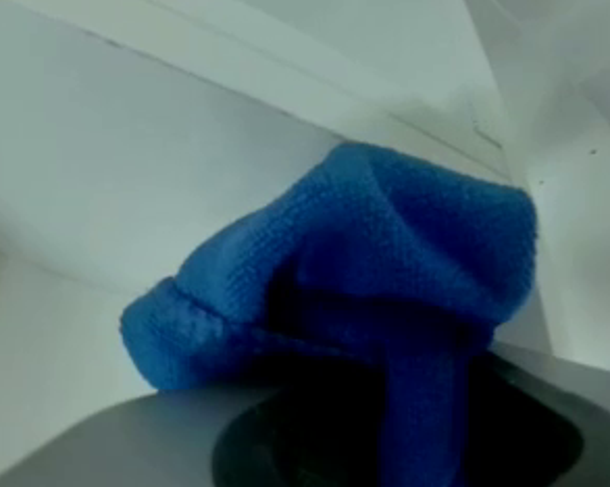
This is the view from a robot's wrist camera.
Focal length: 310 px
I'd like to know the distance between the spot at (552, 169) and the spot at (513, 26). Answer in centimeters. About 35.8 cm.
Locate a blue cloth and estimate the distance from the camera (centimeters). (384, 263), 7.4 cm
